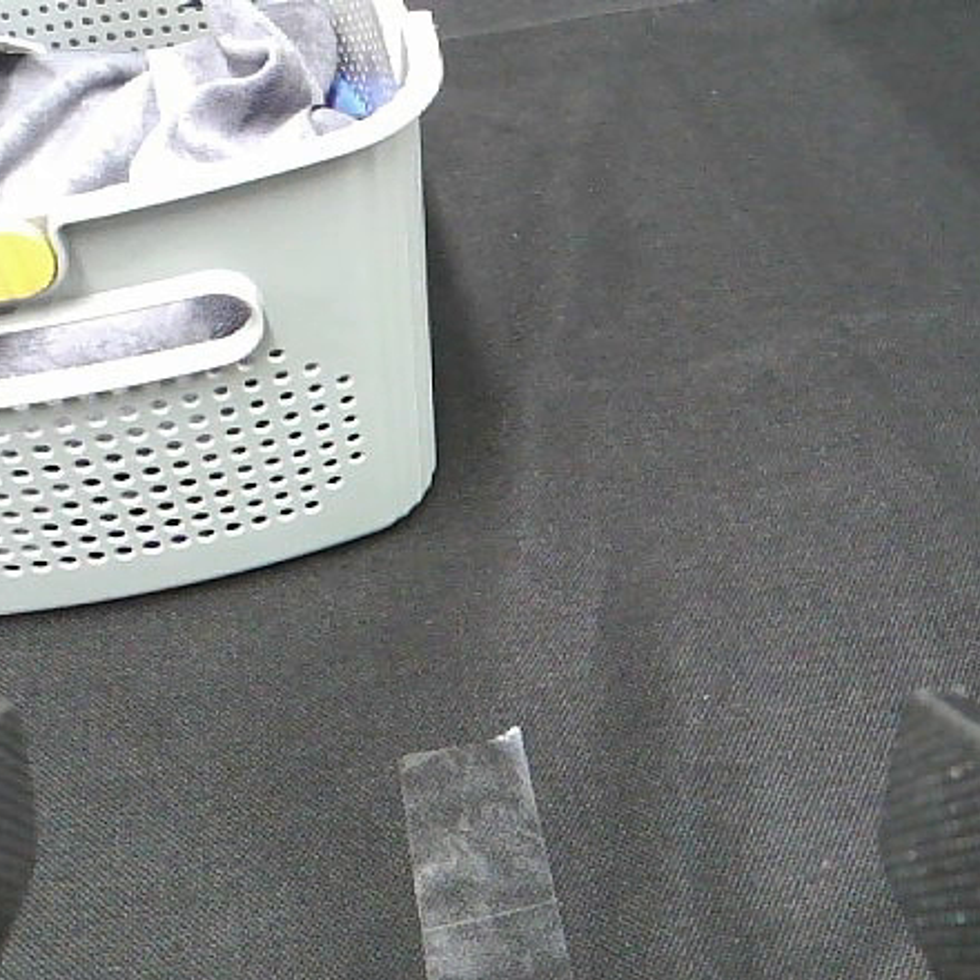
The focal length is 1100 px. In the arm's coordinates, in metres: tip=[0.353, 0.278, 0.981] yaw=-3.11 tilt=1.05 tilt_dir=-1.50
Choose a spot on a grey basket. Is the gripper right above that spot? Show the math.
Grey basket: at (154, 359)
Going straight down, the gripper lands: below the image
Offset right in the image: about -0.103 m
Offset up in the image: about 0.202 m
Image right, in the arm's axes = (cos(yaw), sin(yaw)) = (cos(-3.11), sin(-3.11)) = (-1.000, -0.032)
Image up, in the arm's axes = (-sin(yaw), cos(yaw)) = (0.032, -1.000)
Move = offset right * image right + offset up * image up = -0.103 * (-1.000, -0.032) + 0.202 * (0.032, -1.000) = (0.109, -0.199) m
Target = tip + move = (0.353, 0.278) + (0.109, -0.199) = (0.462, 0.079) m
Length of the move = sqrt(0.109^2 + (-0.199)^2) = 0.227 m
Lined up (within 0.02 m)? 0.227 >= 0.02, so no
